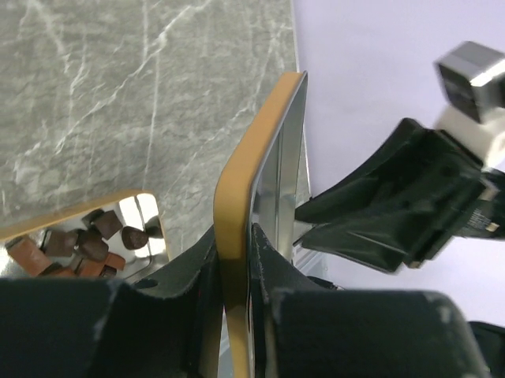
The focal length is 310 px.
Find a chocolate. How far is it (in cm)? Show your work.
Position in the image: (134, 238)
Opposite edges: (121, 235), (146, 243)
Apparent size = √((146 - 121)² + (243 - 235)²) = 26 px
Physical size ≈ 3.3 cm
Depth = focal length × physical size / apparent size = 310 × 3.3 / 26 = 39.3 cm
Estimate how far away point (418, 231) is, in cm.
23.4
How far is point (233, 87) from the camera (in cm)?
55.0
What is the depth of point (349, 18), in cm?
67.2
